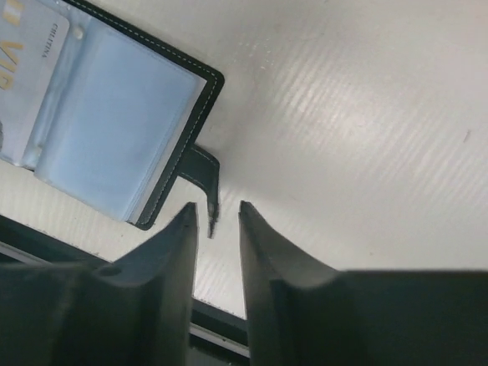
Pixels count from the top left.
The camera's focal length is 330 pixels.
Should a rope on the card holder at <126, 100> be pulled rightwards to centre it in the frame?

yes

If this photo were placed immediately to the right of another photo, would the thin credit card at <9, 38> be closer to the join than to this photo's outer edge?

yes

